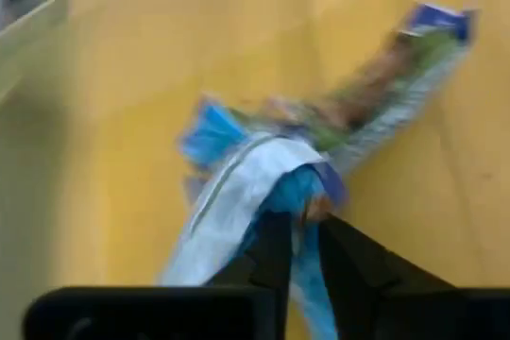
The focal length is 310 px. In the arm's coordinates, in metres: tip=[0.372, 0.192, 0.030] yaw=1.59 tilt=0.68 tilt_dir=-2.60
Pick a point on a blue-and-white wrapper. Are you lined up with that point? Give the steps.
Blue-and-white wrapper: pixel (255, 189)
Spot straight below the gripper: (304, 223)
Gap right in the picture: about -0.012 m
Gap up in the picture: about 0.010 m
Picture right, in the arm's axes = (cos(yaw), sin(yaw)) = (cos(1.59), sin(1.59)) = (-0.019, 1.000)
Picture up, in the arm's axes = (-sin(yaw), cos(yaw)) = (-1.000, -0.019)
Move = gap right * picture right + gap up * picture up = -0.012 * (-0.019, 1.000) + 0.010 * (-1.000, -0.019) = (-0.010, -0.012) m
New position = tip + move = (0.372, 0.192) + (-0.010, -0.012) = (0.362, 0.180) m
Length of the move = sqrt((-0.010)^2 + (-0.012)^2) = 0.016 m
Lined up (within 0.02 m)? 0.016 < 0.02, so yes
